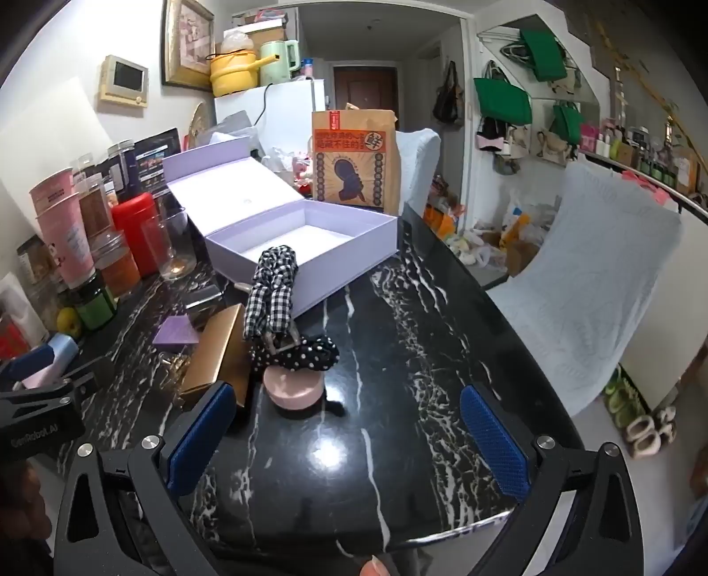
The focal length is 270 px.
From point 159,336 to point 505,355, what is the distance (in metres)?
0.384

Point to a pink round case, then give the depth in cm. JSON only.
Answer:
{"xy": [294, 390], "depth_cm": 20.0}

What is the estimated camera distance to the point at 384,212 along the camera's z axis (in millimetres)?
472

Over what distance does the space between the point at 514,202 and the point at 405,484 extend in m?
2.240

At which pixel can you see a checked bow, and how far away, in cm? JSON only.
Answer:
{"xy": [270, 290], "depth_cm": 20.3}

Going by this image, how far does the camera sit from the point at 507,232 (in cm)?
181.6

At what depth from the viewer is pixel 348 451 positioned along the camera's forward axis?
0.178 metres

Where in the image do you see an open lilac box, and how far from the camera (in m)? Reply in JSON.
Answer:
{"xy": [305, 248], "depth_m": 0.450}

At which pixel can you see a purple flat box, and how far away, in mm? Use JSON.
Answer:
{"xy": [177, 331], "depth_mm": 269}

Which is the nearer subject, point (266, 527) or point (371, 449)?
point (266, 527)

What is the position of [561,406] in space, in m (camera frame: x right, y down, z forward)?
(0.196, 0.096, 0.181)

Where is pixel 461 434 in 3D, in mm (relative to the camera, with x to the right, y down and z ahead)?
(87, 102, 179)

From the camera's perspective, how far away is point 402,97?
301.7 cm

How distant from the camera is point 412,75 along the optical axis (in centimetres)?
248.9

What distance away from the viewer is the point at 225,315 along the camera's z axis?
9.63 inches

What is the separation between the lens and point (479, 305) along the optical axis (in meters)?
0.308

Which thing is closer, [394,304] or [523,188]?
[394,304]

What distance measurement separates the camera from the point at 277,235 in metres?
0.502

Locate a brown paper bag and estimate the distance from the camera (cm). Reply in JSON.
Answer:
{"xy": [354, 160], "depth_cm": 44.0}

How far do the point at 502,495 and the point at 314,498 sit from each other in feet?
0.431

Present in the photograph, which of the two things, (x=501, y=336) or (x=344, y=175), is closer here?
(x=501, y=336)

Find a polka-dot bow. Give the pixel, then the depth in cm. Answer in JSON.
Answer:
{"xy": [301, 355], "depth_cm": 19.7}

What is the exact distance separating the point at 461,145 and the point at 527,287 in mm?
1731
